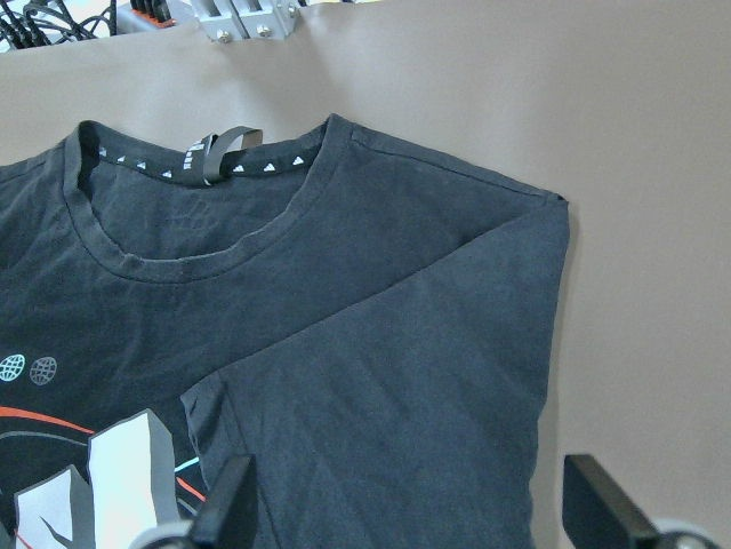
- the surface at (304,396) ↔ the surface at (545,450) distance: 12.0 centimeters.
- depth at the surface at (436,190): 30.5 centimeters.
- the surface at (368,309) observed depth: 28.5 centimeters.
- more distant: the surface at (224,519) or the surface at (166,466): The surface at (166,466).
